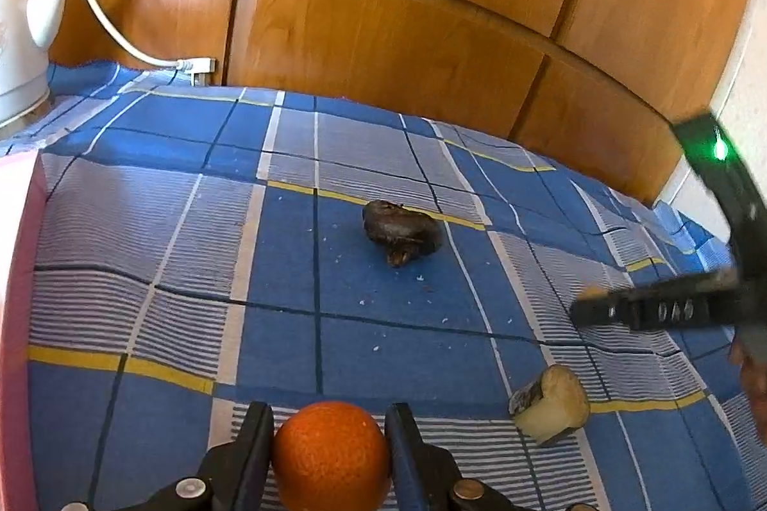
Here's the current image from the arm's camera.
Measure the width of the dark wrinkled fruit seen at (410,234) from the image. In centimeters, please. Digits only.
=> 4
